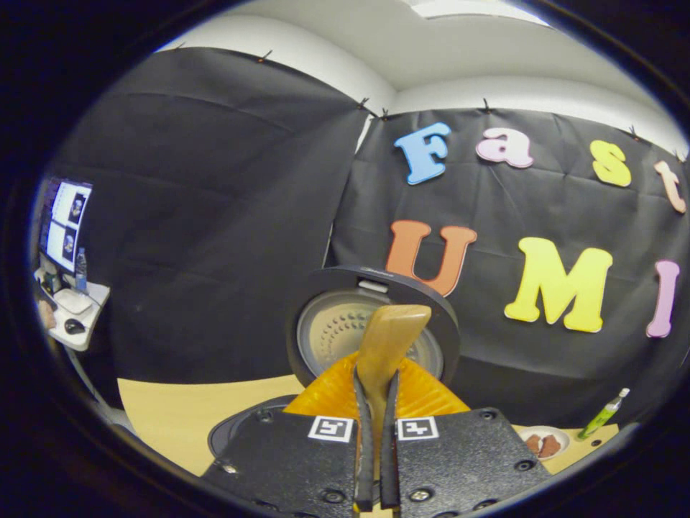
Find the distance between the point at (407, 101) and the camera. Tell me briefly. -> Roughly 64.9 in.
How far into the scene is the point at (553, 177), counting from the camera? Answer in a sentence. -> I'd say 20.7 in.
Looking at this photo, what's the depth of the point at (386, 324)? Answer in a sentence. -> It's roughly 3.8 in from the lens.
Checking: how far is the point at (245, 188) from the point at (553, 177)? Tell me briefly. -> Estimated: 43.7 in.
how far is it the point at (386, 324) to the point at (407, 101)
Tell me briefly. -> About 93.4 in apart.
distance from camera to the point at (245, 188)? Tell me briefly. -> Somewhere near 29.2 in.
